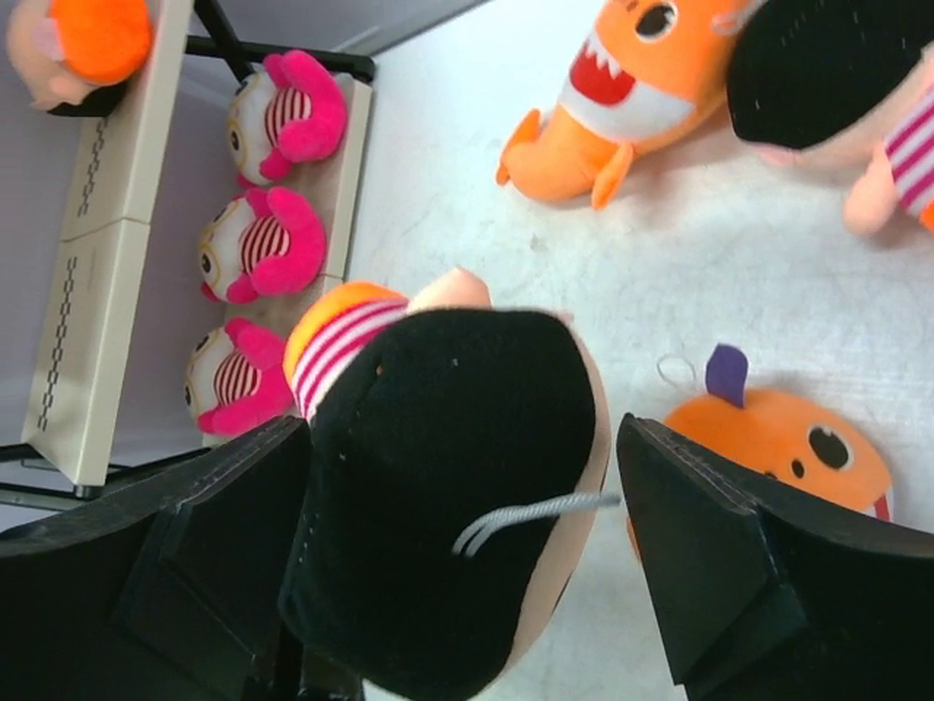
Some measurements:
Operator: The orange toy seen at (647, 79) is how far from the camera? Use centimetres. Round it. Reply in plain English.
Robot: About 33 cm from the camera.
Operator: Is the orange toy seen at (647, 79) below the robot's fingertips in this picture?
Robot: No.
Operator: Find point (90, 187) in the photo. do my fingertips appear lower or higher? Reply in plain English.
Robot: In the photo, the fingertips appear lower than point (90, 187).
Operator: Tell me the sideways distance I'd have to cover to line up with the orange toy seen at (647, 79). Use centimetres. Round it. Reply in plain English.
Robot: From here, 11 cm to the right.
